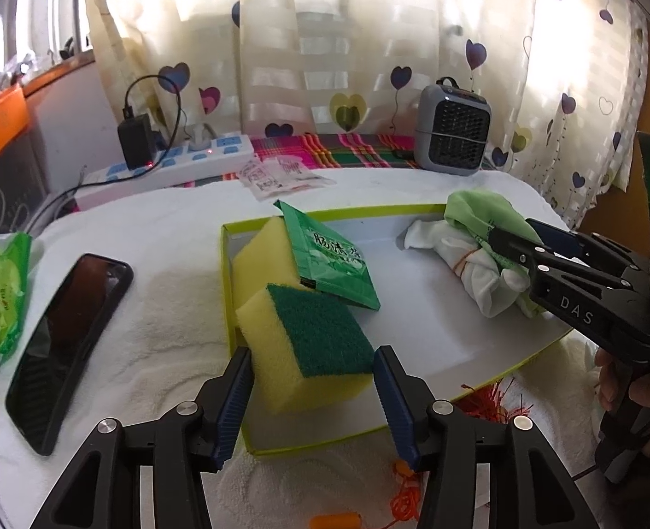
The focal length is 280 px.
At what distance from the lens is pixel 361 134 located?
461 millimetres

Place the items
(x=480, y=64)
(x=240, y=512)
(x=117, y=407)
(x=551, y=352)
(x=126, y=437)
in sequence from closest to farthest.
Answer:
(x=126, y=437), (x=240, y=512), (x=117, y=407), (x=551, y=352), (x=480, y=64)

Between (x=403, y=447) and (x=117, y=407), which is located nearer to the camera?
(x=403, y=447)

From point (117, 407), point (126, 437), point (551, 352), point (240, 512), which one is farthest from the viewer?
point (551, 352)

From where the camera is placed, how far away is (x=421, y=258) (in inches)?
8.96

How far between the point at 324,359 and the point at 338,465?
0.071 m

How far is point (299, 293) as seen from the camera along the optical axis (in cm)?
12.2

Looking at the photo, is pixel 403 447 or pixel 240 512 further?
pixel 240 512

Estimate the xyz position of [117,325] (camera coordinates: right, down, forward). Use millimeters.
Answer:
(-143, 40, 155)

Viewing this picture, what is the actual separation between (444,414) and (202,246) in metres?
0.211

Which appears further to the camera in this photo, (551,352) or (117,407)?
(551,352)

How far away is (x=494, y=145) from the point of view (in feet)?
1.597

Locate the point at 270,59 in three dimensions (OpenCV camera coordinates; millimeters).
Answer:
(-72, -288, 316)

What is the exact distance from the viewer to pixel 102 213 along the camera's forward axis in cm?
23.4

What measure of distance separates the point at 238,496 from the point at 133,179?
34.3 centimetres

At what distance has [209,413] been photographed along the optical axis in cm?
6.9

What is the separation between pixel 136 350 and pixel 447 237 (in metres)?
0.239

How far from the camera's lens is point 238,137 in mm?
366

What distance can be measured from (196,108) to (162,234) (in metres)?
0.235

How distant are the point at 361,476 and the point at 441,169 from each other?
389 millimetres

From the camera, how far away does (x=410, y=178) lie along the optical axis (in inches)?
13.81

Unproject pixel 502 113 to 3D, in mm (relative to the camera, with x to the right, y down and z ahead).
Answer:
(357, -306, 428)

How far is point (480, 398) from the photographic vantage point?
0.473 feet
